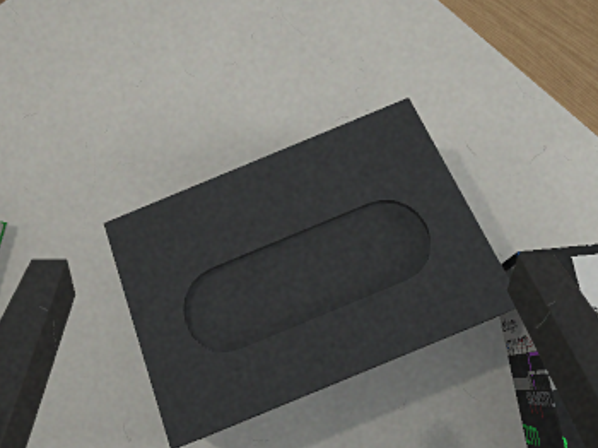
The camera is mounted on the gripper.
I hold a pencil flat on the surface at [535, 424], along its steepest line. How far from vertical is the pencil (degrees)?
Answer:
0
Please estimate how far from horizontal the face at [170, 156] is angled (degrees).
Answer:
0
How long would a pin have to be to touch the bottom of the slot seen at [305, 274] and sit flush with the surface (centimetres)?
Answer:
0.5
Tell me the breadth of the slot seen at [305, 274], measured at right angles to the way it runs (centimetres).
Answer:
4.3
